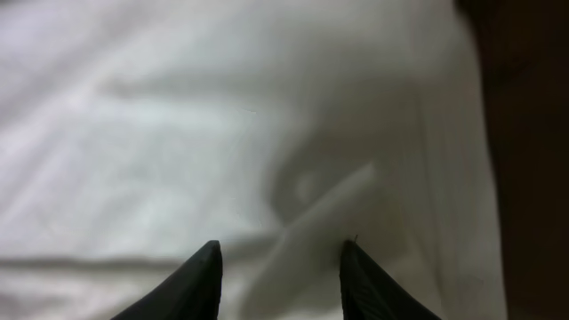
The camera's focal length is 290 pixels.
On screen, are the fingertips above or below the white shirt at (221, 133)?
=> below
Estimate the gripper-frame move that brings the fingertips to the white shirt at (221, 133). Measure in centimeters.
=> 2.8 centimetres left, then 2.6 centimetres up, then 5.6 centimetres forward
